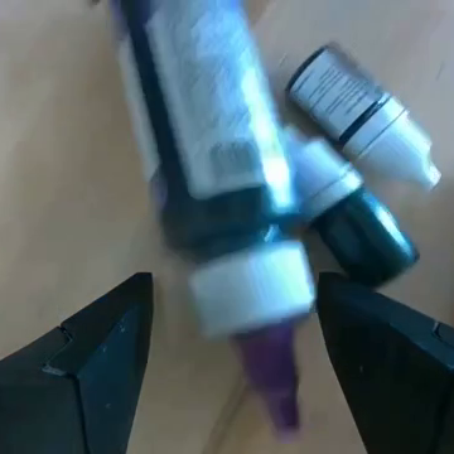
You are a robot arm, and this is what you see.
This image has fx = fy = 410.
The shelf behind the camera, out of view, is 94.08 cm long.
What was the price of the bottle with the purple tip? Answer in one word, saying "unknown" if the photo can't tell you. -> Unknown
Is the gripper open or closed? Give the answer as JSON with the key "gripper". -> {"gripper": "open"}
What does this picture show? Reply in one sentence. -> A blurry close-up shows a large dark bottle with a white collar and purple tip, next to two smaller bottles on a light tan surface, with black gripper fingers at the lower edges.
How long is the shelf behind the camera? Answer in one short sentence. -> The shelf is 94.08 cm long.
